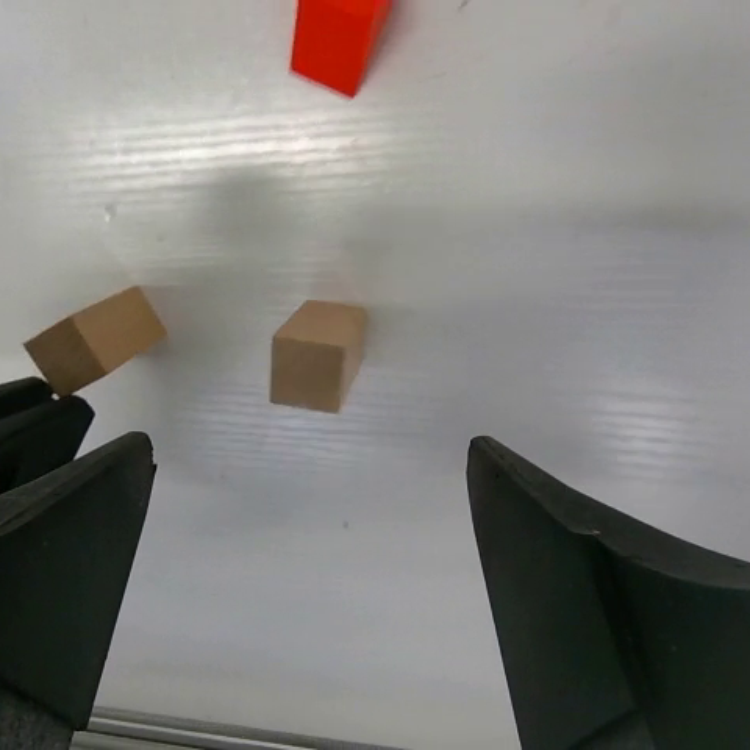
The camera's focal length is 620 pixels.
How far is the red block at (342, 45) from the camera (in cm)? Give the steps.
True size: about 2.8 cm
Opposite edges: (292, 41), (376, 49)
Size in the image = sqrt((376 - 292)^2 + (49 - 41)^2) = 84 px
Distance from the camera = focal length * true size / size in the image = 620 * 2.8 / 84 = 20.7 cm
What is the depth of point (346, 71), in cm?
20.5
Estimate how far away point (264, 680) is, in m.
0.320
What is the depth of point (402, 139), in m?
0.216
